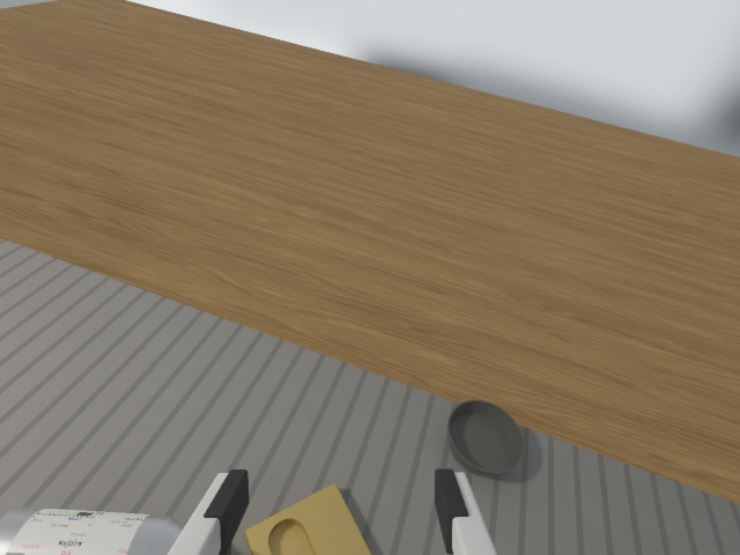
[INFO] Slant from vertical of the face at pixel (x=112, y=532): 69°
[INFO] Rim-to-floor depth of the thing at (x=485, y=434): 16 millimeters
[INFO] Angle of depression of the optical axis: 41°
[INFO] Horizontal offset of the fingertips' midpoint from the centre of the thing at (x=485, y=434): 180 millimeters
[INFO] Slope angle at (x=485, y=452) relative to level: 0°
